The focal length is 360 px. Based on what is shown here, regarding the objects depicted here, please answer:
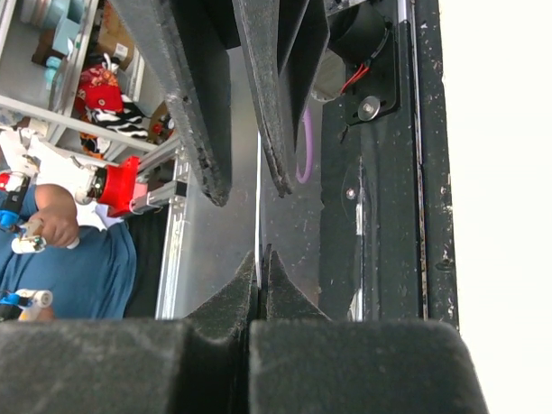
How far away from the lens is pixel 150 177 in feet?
3.114

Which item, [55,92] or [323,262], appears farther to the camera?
[55,92]

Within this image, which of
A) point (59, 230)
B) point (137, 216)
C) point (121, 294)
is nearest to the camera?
point (59, 230)

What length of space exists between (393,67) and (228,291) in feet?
1.237

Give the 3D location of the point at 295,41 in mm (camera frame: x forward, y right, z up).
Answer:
(140, 8, 65)

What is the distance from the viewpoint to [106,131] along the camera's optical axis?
1878 millimetres

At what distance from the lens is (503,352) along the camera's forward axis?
26.4 cm

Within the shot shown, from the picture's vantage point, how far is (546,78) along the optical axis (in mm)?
281

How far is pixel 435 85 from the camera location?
358 millimetres

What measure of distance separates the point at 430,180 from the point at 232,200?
35.0 centimetres

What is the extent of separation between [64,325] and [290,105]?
110 millimetres

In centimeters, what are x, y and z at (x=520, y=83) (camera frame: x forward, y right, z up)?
(29.5, 20.7, 10.4)

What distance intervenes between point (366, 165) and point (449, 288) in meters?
0.160

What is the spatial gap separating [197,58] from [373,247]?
11.98 inches

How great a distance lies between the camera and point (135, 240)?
3.382 ft

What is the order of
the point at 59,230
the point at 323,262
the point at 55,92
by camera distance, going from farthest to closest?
1. the point at 55,92
2. the point at 59,230
3. the point at 323,262

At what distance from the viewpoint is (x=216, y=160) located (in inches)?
4.50

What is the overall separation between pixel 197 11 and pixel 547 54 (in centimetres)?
30.5

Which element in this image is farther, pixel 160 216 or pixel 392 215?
pixel 160 216

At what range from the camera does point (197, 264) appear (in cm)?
66.2

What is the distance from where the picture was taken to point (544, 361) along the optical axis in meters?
0.245

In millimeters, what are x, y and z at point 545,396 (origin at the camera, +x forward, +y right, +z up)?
(241, 188, -132)
